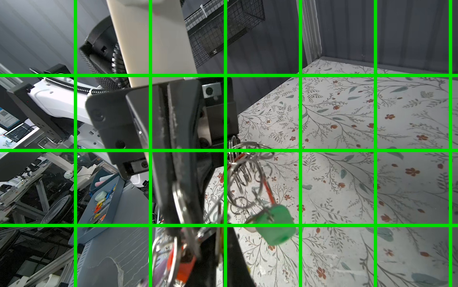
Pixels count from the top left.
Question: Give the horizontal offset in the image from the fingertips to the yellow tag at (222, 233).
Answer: Right: 0.2 cm

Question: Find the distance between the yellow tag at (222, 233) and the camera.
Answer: 8.0 cm

